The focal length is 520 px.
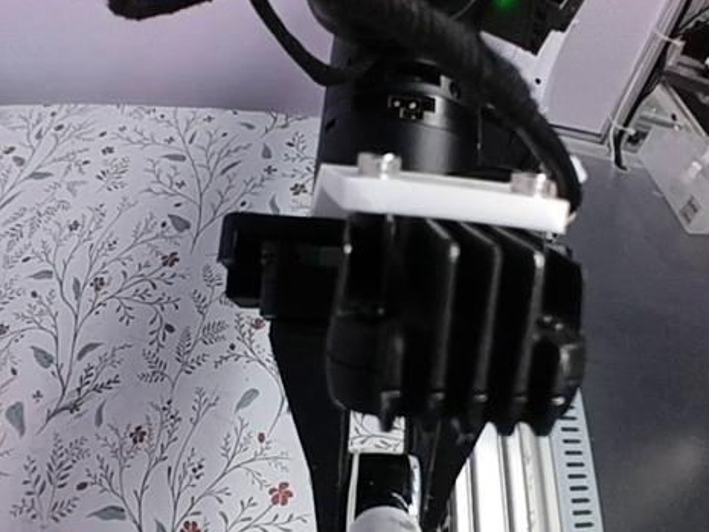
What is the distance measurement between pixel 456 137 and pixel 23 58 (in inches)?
30.18

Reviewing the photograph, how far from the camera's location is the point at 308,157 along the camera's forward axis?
0.606 meters

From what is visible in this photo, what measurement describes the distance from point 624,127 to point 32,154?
0.821 m

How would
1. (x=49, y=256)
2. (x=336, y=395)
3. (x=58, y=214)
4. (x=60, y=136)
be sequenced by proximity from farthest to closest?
(x=60, y=136) > (x=58, y=214) > (x=49, y=256) > (x=336, y=395)

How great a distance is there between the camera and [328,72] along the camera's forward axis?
154 millimetres

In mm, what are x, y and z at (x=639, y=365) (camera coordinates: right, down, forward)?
(289, 98, 466)

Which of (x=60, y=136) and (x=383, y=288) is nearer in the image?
(x=383, y=288)

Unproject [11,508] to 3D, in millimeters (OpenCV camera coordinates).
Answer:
(-271, 183, 315)

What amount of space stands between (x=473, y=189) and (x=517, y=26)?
0.485ft

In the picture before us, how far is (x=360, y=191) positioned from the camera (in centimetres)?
7.6

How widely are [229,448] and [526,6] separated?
352 millimetres

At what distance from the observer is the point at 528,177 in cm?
7.7

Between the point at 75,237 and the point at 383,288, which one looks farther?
the point at 75,237

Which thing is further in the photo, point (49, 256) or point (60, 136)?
point (60, 136)

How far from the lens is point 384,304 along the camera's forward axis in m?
0.064

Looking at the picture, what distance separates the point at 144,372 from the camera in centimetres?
40.7

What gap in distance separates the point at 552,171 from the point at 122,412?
0.398m

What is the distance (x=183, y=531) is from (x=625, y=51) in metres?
0.752

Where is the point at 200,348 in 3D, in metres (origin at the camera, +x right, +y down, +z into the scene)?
(-0.132, 0.069, 0.429)

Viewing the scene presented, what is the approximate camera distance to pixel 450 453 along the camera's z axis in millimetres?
137

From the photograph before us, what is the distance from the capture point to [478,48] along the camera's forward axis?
66 millimetres

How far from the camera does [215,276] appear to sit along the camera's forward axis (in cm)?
48.0

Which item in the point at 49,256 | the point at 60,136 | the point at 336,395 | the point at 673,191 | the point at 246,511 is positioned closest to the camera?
the point at 336,395
